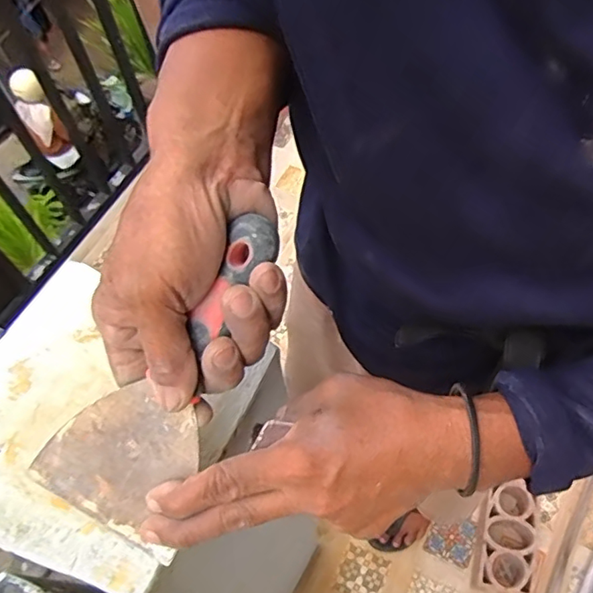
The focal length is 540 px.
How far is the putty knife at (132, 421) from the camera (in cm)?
29.1
